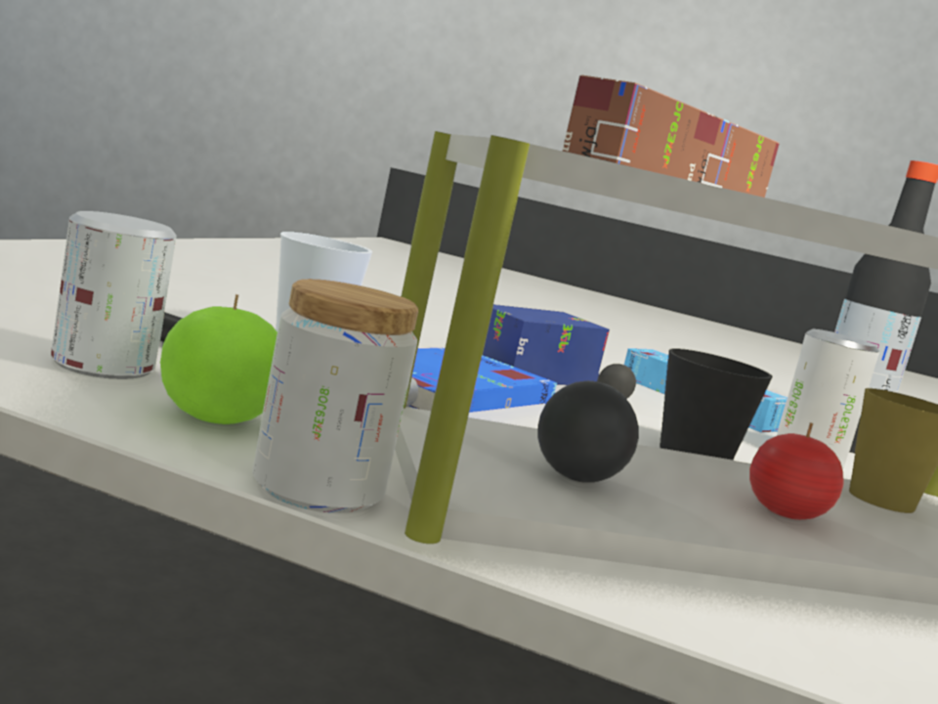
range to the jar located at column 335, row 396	52.7 centimeters
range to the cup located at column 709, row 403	80.8 centimeters
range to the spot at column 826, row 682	47.4 centimeters
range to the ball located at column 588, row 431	61.2 centimeters
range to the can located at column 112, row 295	68.6 centimeters
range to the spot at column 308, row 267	85.8 centimeters
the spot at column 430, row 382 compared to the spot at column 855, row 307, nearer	the spot at column 430, row 382
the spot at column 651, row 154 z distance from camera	55.7 centimeters
